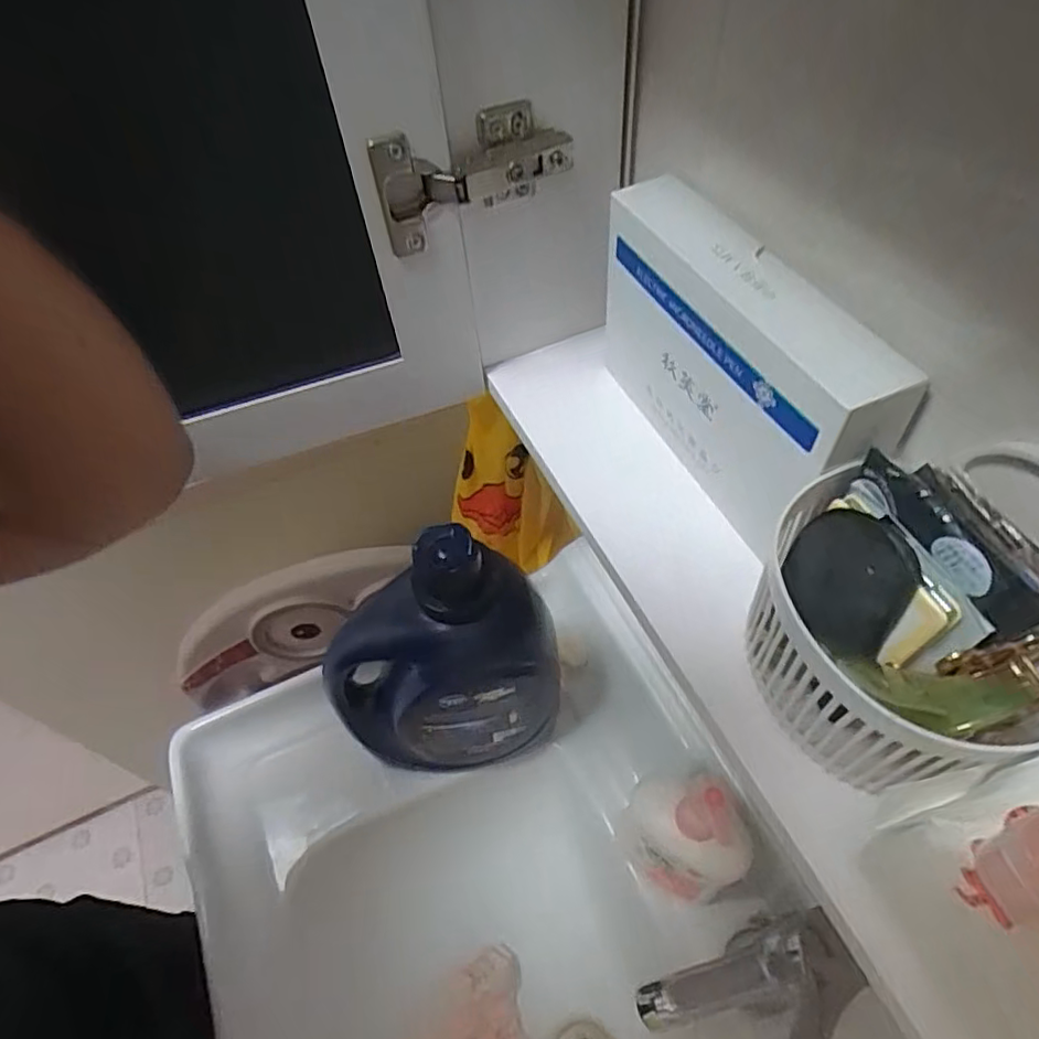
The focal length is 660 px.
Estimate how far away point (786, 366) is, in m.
0.317
